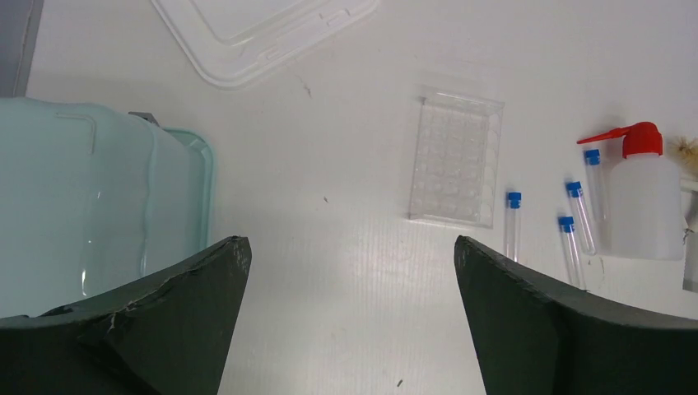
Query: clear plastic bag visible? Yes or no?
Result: No
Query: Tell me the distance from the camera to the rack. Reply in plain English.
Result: Measured from the camera, the rack is 387 millimeters away.
